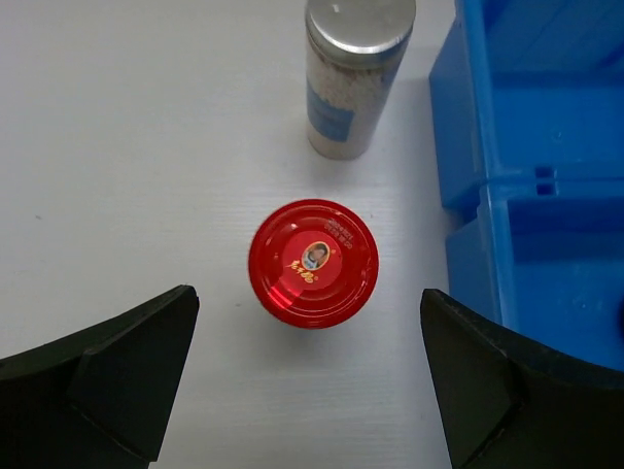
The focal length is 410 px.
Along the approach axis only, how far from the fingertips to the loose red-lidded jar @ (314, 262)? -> 4.2 centimeters
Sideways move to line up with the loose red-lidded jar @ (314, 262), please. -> 0.2 centimeters to the right
